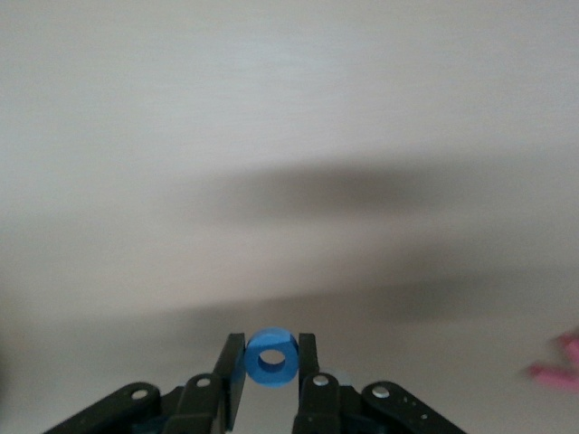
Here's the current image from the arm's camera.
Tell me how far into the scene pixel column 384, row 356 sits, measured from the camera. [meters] 0.221 meters
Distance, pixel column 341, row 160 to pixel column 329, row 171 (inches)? 0.3 inches
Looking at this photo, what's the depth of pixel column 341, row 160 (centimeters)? 19.5 centimeters
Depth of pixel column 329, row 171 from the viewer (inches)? 7.7 inches
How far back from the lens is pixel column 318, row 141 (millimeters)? 193 millimeters
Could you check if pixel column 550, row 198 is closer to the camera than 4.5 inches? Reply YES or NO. NO
